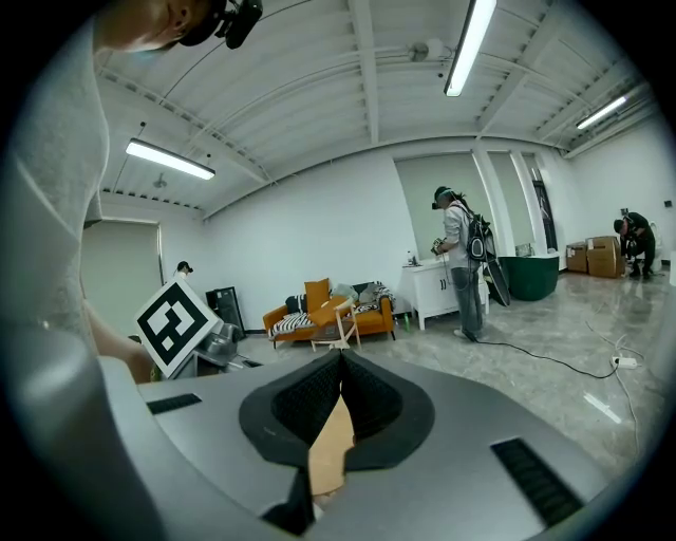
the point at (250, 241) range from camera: 8.9 ft.
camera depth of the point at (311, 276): 8.3 ft.
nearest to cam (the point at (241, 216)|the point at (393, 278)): The point at (393, 278).
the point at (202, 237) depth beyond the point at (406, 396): 9.0 ft.
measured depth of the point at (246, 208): 8.8 ft.
